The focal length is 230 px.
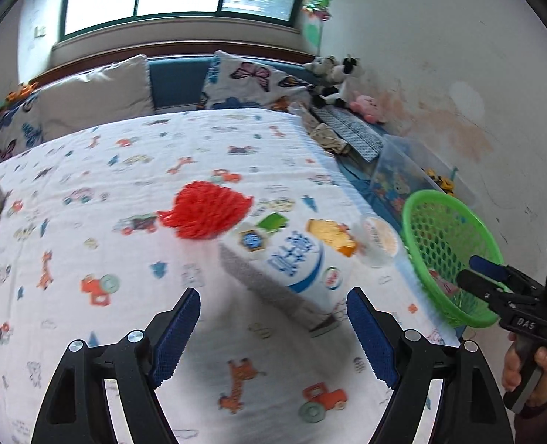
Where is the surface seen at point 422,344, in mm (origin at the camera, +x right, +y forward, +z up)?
(56, 62, -45)

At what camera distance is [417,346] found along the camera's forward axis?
0.201 ft

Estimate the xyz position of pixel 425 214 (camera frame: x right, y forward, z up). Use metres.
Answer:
(0.303, 0.381, 0.019)

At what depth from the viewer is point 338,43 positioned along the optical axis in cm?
113.6

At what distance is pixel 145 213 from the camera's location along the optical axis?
23.6 centimetres

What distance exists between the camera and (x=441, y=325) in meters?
0.205

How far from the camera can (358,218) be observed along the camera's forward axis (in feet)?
0.998

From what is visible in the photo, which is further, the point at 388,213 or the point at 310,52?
the point at 310,52

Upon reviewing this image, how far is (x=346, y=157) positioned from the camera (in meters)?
1.082

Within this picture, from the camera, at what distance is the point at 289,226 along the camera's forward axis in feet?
0.688

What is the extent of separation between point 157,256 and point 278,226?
4.86 inches

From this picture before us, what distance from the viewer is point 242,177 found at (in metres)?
0.315

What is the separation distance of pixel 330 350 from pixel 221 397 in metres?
0.103

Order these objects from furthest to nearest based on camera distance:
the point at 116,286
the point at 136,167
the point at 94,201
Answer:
the point at 136,167
the point at 94,201
the point at 116,286

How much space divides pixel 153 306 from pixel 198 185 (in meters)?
0.122

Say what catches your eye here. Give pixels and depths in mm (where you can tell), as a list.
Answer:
- ribbed red mesh [206, 212]
- orange wrapper [333, 236]: 237 mm
- boxy milk carton [291, 264]: 182 mm
- clear round lid [378, 238]
- desk [88, 209]: 218 mm

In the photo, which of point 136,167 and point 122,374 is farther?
point 136,167

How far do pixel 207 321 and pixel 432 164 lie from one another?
1105 mm
